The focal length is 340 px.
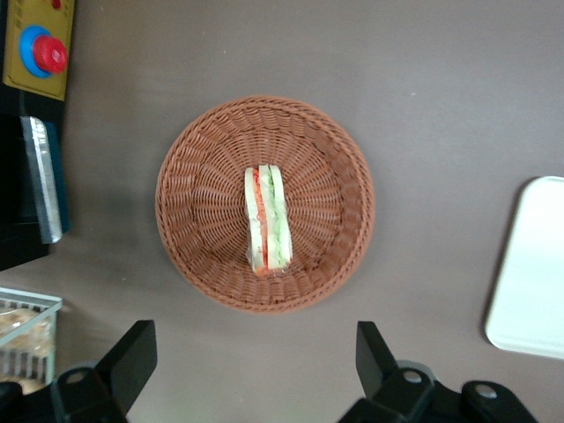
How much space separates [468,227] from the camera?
0.49m

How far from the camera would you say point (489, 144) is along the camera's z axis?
1.551ft

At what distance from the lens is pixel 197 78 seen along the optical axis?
1.581ft

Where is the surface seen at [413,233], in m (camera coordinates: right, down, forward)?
(0.190, 0.026, 0.502)

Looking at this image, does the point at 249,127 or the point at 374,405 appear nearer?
the point at 374,405

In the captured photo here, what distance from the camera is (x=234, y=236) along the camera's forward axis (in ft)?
1.67

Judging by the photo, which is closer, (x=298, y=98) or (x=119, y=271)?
(x=298, y=98)

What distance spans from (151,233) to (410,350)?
1.459 feet

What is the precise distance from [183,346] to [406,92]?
51.8 cm

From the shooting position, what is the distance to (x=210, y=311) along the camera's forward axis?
54.6 centimetres

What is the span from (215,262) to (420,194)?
0.32 metres

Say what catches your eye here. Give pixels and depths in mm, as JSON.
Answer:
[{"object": "basket", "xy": [211, 204], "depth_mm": 504}]

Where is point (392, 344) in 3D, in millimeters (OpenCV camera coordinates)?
(170, 201, 536)

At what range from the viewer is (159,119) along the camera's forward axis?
496 millimetres

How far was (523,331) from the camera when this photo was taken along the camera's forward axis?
20.28 inches

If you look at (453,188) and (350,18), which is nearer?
(350,18)

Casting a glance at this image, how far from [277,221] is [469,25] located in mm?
362

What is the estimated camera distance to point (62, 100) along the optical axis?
47.8 centimetres
